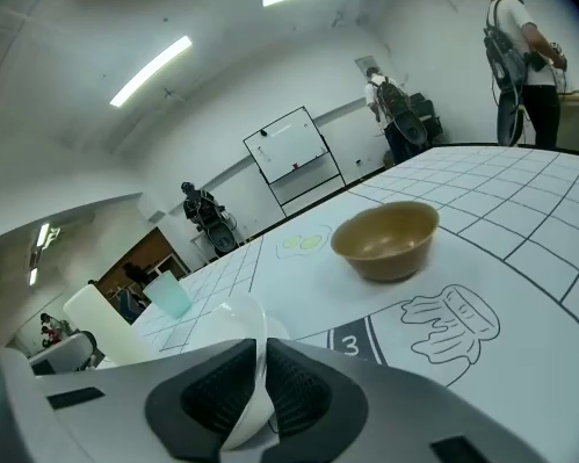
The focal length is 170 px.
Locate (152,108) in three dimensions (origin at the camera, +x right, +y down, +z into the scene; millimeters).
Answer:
(-2331, -2319, 2274)

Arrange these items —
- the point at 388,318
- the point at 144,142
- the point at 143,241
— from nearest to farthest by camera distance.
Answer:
the point at 388,318 → the point at 144,142 → the point at 143,241

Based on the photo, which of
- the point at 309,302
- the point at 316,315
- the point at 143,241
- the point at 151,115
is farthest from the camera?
the point at 143,241

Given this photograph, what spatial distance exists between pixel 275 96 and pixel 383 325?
371.8 centimetres

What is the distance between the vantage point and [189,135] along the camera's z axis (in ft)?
9.320

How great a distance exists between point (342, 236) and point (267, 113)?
3480 millimetres

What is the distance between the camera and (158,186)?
3.007m

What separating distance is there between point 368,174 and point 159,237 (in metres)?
4.623

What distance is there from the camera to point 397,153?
2133 millimetres

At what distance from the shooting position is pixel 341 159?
333.5 cm

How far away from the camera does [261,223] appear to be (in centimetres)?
354.7

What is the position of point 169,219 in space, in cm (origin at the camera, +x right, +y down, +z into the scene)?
(-250.8, -30.1, 320.9)

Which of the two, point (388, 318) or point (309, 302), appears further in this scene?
point (309, 302)

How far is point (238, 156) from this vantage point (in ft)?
10.118

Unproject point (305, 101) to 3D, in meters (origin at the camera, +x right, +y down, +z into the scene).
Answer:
(0.356, -2.381, 2.911)

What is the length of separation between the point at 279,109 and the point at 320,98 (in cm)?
80.4

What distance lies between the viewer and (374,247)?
0.230 metres

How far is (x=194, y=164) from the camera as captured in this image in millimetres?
3012

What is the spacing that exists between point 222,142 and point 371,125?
2881 mm

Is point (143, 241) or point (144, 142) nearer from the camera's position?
point (144, 142)

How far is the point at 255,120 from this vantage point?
115.36 inches

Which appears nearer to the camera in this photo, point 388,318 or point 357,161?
point 388,318

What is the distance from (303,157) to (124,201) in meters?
3.499
